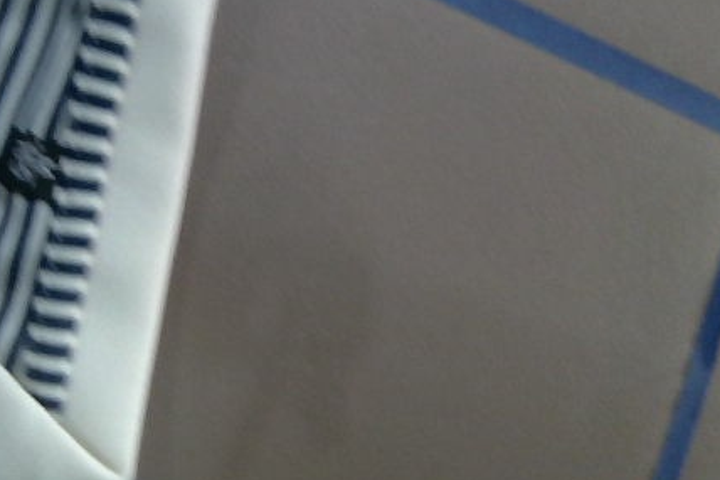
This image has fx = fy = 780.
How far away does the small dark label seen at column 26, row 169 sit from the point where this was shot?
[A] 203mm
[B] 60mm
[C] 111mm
[A] 203mm
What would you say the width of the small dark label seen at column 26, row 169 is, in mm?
14mm
